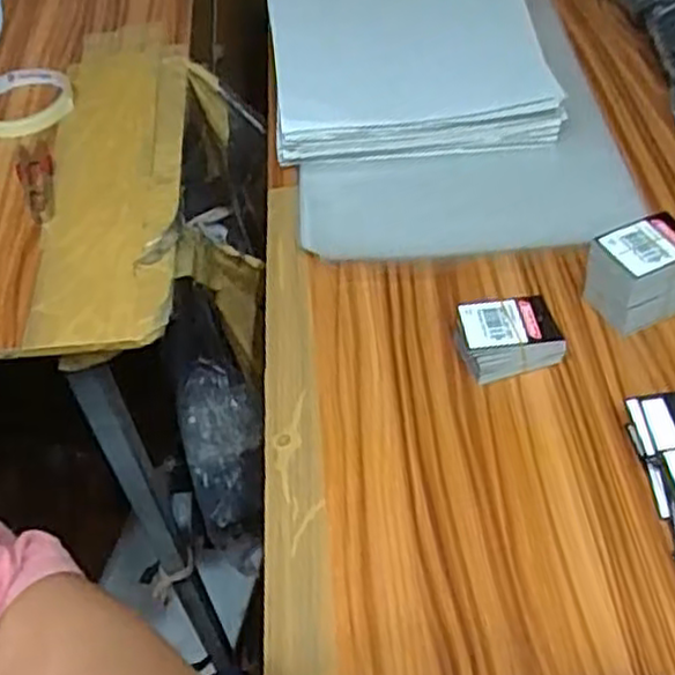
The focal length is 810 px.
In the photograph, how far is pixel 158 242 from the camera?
55.9cm

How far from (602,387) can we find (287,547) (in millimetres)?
204

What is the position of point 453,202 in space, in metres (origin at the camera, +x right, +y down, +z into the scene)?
(0.088, -0.102, 0.625)

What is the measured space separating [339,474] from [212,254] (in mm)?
226

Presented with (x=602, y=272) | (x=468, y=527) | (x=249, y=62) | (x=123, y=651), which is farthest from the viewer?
(x=249, y=62)

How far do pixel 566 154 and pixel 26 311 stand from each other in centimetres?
40.3

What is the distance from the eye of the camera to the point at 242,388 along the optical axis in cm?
67.7

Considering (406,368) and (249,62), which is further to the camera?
(249,62)

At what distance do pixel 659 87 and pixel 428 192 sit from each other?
21.2 cm

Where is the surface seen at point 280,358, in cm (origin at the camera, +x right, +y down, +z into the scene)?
(-3.4, 1.3, 48.5)

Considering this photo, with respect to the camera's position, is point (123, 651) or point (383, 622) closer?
point (123, 651)

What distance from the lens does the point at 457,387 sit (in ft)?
1.523

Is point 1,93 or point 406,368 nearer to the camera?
point 406,368

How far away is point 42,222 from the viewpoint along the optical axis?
0.584 m

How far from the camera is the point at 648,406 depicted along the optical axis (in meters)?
0.423

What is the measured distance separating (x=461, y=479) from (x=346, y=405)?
8.0 cm

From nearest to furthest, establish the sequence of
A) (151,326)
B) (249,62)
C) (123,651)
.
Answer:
(123,651) → (151,326) → (249,62)

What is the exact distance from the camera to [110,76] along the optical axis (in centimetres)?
72.3

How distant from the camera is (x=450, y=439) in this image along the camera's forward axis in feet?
1.437

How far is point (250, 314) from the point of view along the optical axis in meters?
0.645

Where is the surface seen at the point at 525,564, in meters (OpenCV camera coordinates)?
(0.090, 0.108, 0.382)

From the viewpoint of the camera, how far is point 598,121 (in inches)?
24.17

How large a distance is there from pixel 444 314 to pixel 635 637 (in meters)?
0.214
